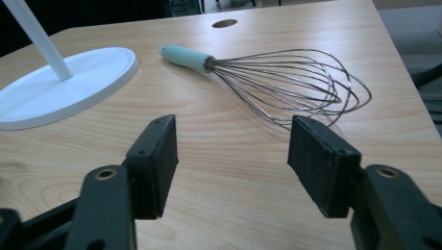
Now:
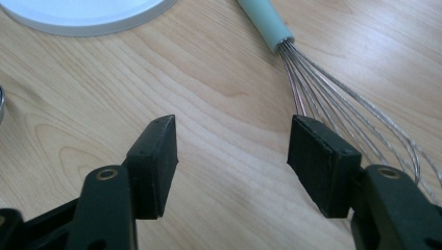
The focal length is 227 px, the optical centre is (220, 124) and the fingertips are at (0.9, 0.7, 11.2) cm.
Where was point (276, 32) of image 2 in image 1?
[197, 58]
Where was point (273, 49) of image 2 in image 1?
[203, 70]
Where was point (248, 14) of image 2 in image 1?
[179, 63]
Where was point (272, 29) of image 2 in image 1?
[194, 58]
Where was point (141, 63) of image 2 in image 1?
[108, 116]
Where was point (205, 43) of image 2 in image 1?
[155, 89]
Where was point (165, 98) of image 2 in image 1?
[131, 126]
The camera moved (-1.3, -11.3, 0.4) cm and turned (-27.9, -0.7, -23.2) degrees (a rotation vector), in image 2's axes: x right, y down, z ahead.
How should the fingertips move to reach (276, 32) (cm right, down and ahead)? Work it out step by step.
Same point in image 1: (197, 58)
Lens distortion: small
Without the rotation = (197, 58) rotated by (27.9, 0.7, 23.2) degrees = (257, -97)
Parallax in y = -97 - 32 = -129 px
Pixels from centre = -97 - 124 = -221 px
Depth = (focal length × move down - pixels from centre × move ahead) / parallax = (227 × (-11.3) - (-221) × 0.4) / (-129) = (-2565.1 - (-88.4)) / (-129) = -2476.7 / (-129) = 19.2 cm
Right of the camera = (x - centre x) × depth / focal length = (276 - 220) × 19.2 / 227 = 4.7 cm
Down from the camera = (y - centre y) × depth / focal length = (32 - 124) × 19.2 / 227 = -7.8 cm
Offset = (right, down, depth) - fingertips = (4.7, -7.8, 19.2) - (0.9, 0.7, 11.2) = (3.8, -8.5, 8.0) cm
Between the fingers? no
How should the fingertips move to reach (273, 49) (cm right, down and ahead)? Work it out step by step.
Same point in image 1: (203, 70)
Lens distortion: small
Without the rotation = (203, 70) rotated by (27.9, 0.7, 23.2) degrees = (257, -74)
Parallax in y = -74 - 49 = -123 px
Pixels from centre = -74 - 124 = -198 px
Depth = (focal length × move down - pixels from centre × move ahead) / parallax = (227 × (-11.3) - (-198) × 0.4) / (-123) = (-2565.1 - (-79.2)) / (-123) = -2485.9 / (-123) = 20.2 cm
Right of the camera = (x - centre x) × depth / focal length = (273 - 220) × 20.2 / 227 = 4.7 cm
Down from the camera = (y - centre y) × depth / focal length = (49 - 124) × 20.2 / 227 = -6.7 cm
Offset = (right, down, depth) - fingertips = (4.7, -6.7, 20.2) - (0.9, 0.7, 11.2) = (3.8, -7.4, 9.0) cm
Between the fingers? no
